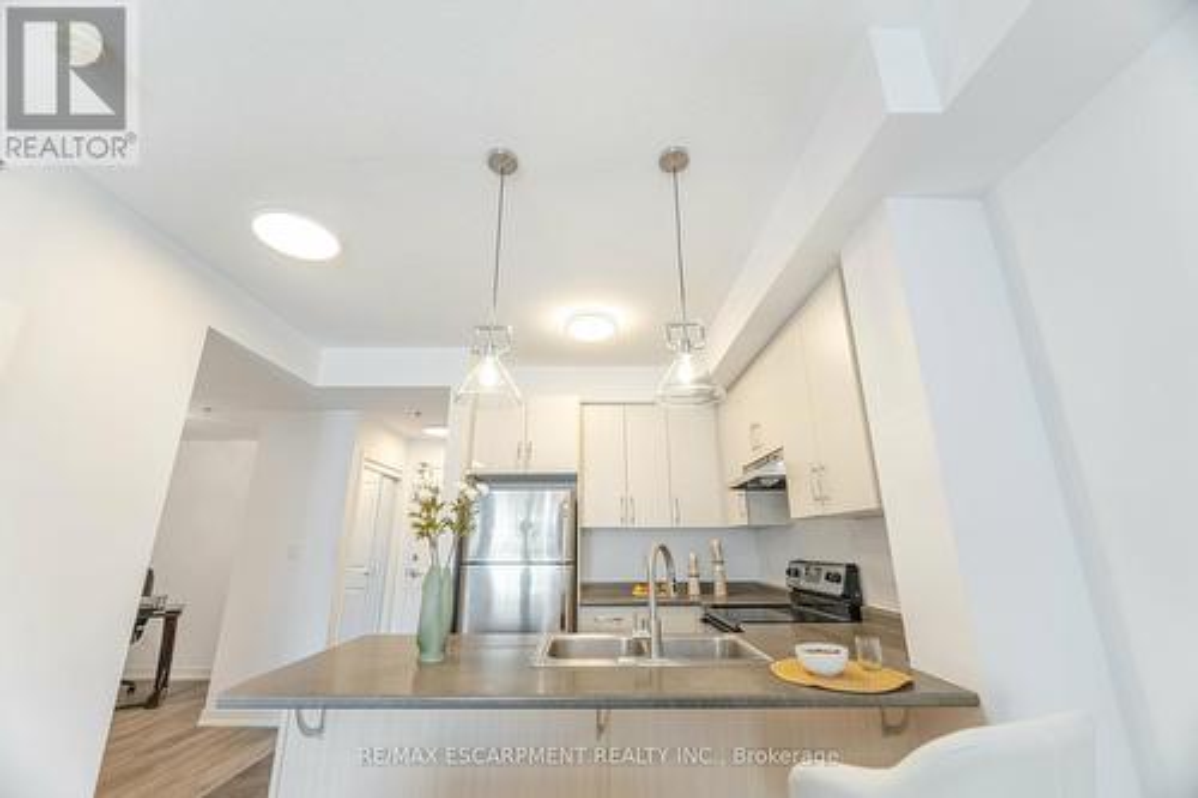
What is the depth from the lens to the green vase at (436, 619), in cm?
150.0
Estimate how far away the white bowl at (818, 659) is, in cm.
129.6
